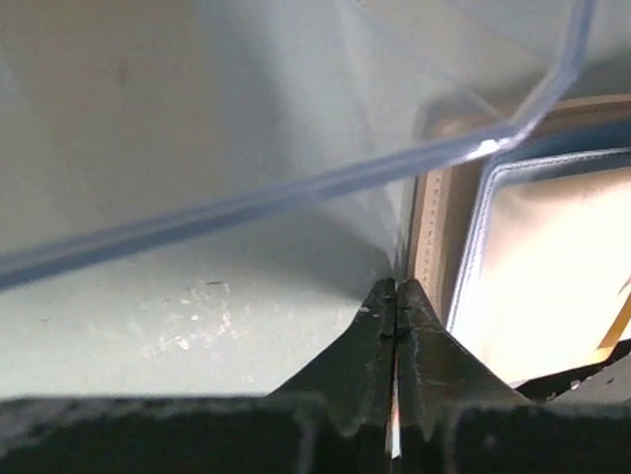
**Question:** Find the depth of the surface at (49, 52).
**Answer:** 8.8 cm

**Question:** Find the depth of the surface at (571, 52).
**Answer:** 12.6 cm

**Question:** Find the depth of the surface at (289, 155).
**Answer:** 11.4 cm

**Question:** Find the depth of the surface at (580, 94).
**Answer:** 13.5 cm

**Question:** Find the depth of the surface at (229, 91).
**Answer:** 10.2 cm

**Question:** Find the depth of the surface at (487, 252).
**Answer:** 15.0 cm

